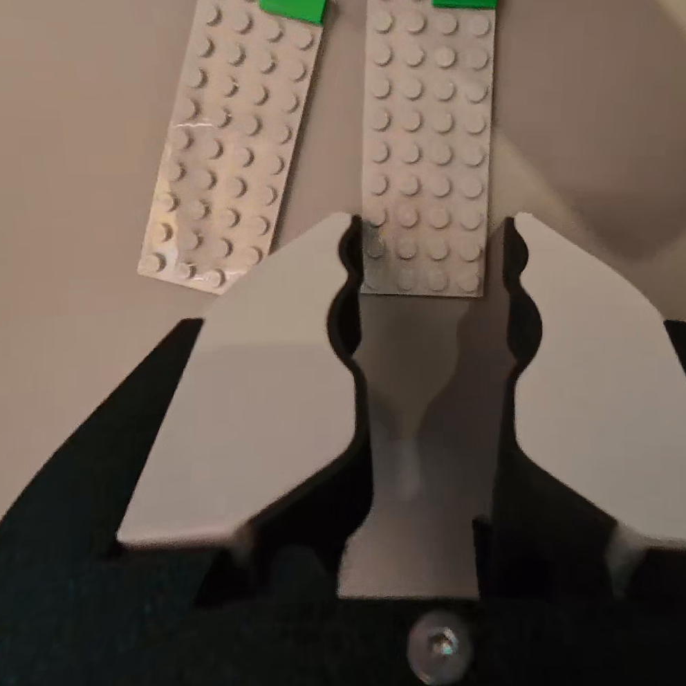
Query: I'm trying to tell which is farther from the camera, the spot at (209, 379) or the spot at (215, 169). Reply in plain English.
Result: The more distant is the spot at (215, 169).
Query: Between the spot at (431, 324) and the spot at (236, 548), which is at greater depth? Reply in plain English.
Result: The farther one is the spot at (431, 324).
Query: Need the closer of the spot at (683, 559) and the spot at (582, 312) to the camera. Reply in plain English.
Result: The spot at (683, 559), by the look of it.
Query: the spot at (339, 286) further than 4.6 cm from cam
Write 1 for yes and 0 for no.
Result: 1
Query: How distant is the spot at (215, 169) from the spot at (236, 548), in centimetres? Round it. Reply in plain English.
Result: roughly 11 cm
